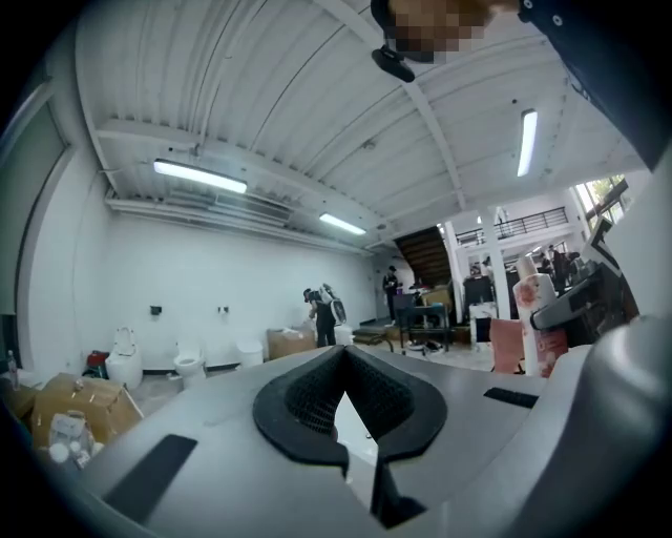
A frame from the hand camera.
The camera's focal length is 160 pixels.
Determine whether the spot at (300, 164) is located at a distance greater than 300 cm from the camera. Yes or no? No.
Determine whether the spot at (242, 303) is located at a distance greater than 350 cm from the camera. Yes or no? No.
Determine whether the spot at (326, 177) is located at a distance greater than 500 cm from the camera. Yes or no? No.
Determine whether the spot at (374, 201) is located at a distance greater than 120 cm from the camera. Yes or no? Yes.
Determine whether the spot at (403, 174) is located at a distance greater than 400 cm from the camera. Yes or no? No.
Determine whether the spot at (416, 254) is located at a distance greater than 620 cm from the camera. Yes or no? No.
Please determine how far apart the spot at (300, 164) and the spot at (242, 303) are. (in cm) 249 cm.
